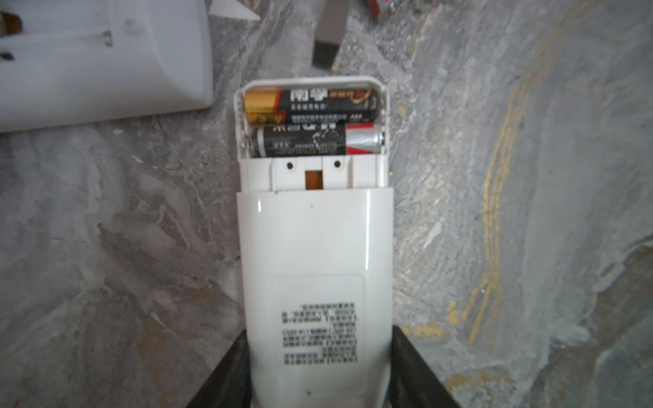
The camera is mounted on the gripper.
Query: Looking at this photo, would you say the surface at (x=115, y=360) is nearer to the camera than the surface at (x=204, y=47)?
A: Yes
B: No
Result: B
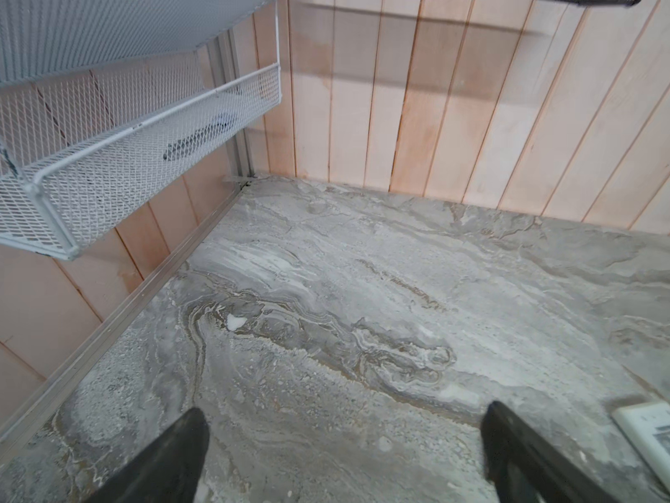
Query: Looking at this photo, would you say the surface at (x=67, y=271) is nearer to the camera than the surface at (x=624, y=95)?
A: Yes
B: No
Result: A
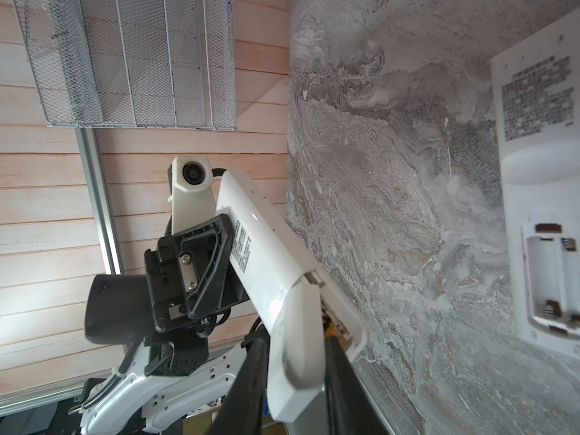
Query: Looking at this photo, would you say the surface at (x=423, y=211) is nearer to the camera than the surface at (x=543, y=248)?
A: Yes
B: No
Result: B
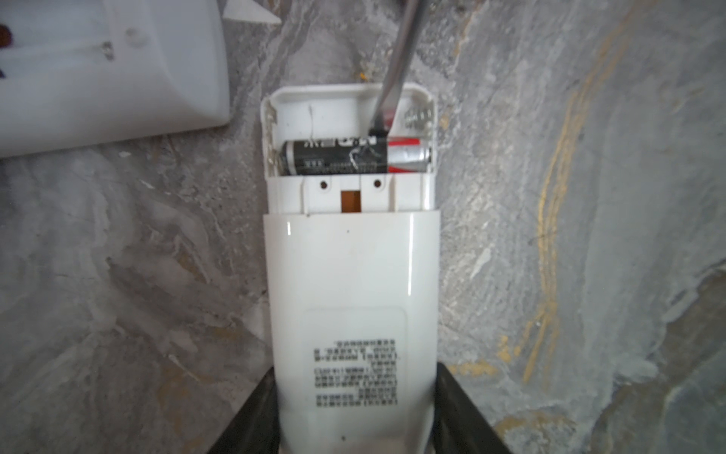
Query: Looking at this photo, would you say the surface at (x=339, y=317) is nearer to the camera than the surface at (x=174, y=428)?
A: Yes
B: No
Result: A
